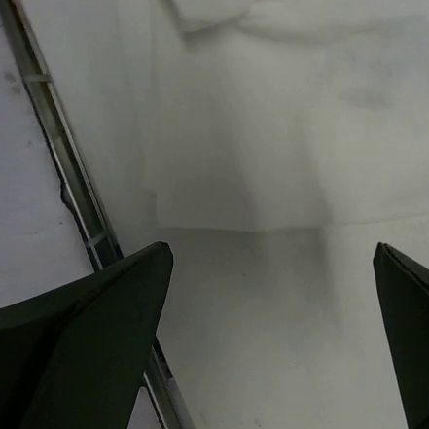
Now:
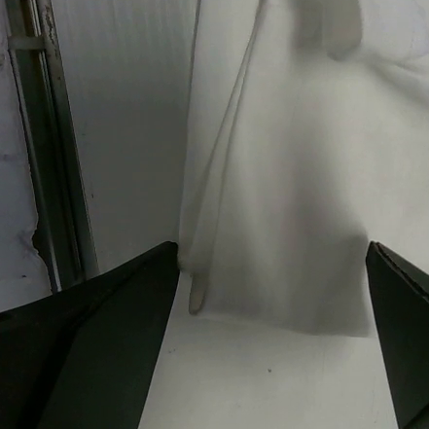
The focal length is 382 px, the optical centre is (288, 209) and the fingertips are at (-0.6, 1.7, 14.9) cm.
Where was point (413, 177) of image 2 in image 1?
[293, 94]
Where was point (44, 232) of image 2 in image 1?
[65, 187]
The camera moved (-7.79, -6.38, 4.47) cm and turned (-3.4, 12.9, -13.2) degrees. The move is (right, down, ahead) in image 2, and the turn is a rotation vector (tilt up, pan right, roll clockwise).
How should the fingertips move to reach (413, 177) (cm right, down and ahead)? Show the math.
Same point in image 1: (293, 94)
Lens distortion: small
With the camera's turn undone = (293, 94) rotated by (3.4, -12.9, 13.2) degrees = (236, 61)
Disparity in x = 236 - 413 = -177 px
Pixels from centre = 236 - 288 = -52 px
Depth = (focal length * move right - pixels from centre * move ahead) / disparity = (382 * (-7.79) - (-52) * 4.47) / (-177) = (-2975.78 - (-232.44)) / (-177) = -2743.34 / (-177) = 15.5 cm
Right of the camera = (x - centre x) * depth / focal length = (413 - 288) * 15.5 / 382 = 5.1 cm
Down from the camera = (y - centre y) * depth / focal length = (177 - 209) * 15.5 / 382 = -1.3 cm
From the fingertips = (right, down, depth) - fingertips = (5.1, -1.3, 15.5) - (-0.6, 1.7, 14.9) = (5.7, -3.0, 0.6) cm
Would the fingertips close on that exact spot? no
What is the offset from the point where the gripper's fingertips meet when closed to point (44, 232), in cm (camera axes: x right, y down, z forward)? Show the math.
Same point in image 1: (65, 187)
Lens distortion: small
With the camera's turn undone = (65, 187) rotated by (3.4, -12.9, 13.2) degrees = (-56, 87)
Disparity in y = 87 - 232 = -145 px
Pixels from centre = 87 - 209 = -122 px
Depth = (focal length * move down - pixels from centre * move ahead) / disparity = (382 * (-6.38) - (-122) * 4.47) / (-145) = (-2437.16 - (-545.34)) / (-145) = -1891.82 / (-145) = 13.0 cm
Right of the camera = (x - centre x) * depth / focal length = (44 - 288) * 13.0 / 382 = -8.3 cm
Down from the camera = (y - centre y) * depth / focal length = (232 - 209) * 13.0 / 382 = 0.8 cm
From the fingertips = (right, down, depth) - fingertips = (-8.3, 0.8, 13.0) - (-0.6, 1.7, 14.9) = (-7.7, -0.9, -1.9) cm
Would the fingertips close on that exact spot? no
